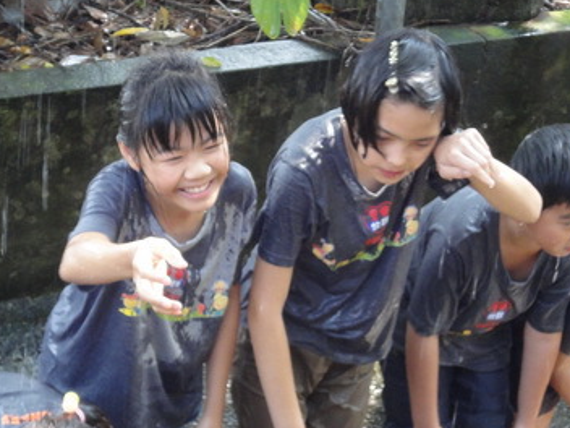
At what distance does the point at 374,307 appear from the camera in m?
2.85

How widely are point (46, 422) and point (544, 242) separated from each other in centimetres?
128

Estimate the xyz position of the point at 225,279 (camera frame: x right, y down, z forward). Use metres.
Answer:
(-0.12, 0.14, 2.71)

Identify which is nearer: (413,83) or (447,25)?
(413,83)

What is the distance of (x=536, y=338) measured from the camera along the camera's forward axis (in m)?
3.21

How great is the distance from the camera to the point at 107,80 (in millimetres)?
3836

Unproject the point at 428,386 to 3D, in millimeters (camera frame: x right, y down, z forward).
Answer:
(350, 421, 3088)

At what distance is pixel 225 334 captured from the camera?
9.09 ft

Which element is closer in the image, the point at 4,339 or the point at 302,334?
the point at 302,334

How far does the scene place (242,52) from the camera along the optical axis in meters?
4.12

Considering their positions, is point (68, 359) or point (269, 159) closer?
point (68, 359)

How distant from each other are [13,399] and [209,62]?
172 centimetres

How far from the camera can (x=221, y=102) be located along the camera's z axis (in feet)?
8.43

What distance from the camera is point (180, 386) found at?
2705 millimetres

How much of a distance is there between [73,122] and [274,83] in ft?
2.20

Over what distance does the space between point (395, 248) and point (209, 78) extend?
1.90ft

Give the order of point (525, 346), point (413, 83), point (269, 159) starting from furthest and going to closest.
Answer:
point (269, 159)
point (525, 346)
point (413, 83)

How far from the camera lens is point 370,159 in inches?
104

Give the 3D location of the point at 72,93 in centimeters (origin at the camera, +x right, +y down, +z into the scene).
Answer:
(-62, -35, 378)

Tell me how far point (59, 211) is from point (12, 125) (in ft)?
1.00

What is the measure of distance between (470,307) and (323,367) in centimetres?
43

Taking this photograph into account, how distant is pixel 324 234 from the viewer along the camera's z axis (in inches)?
108

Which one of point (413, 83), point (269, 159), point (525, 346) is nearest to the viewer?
point (413, 83)
